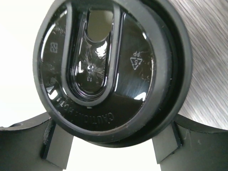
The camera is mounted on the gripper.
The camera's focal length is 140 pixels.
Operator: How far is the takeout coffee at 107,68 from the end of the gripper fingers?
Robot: The takeout coffee at 107,68 is 8.5cm away.
